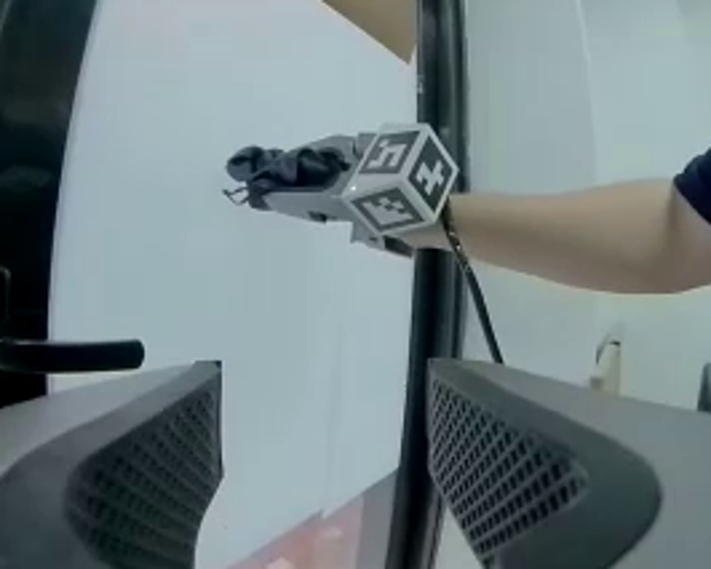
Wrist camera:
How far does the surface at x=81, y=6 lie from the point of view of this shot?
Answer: 9.5 inches
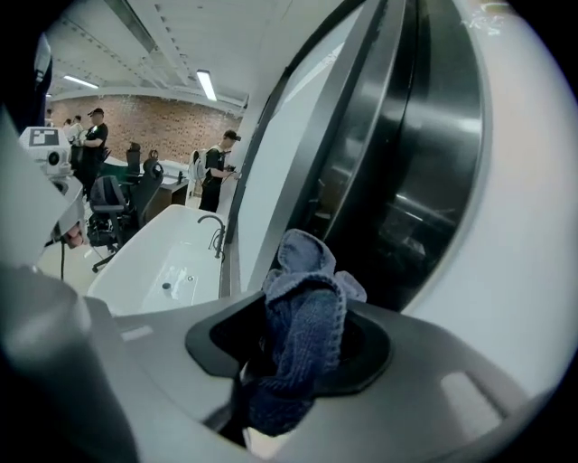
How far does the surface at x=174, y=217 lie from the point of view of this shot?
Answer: 53.1 inches
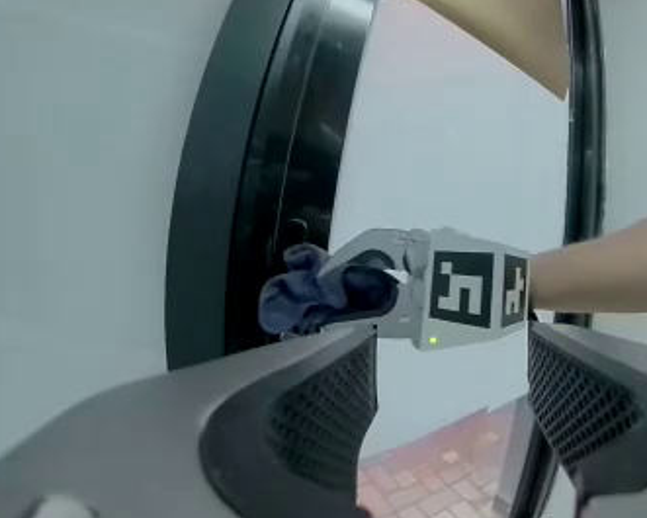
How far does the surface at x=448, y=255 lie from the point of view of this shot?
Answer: 7.6 inches
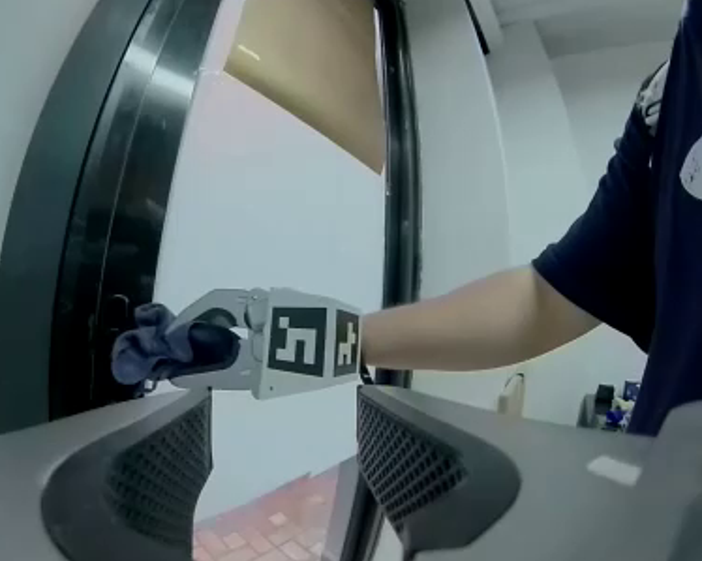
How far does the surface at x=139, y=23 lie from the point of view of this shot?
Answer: 8.7 inches
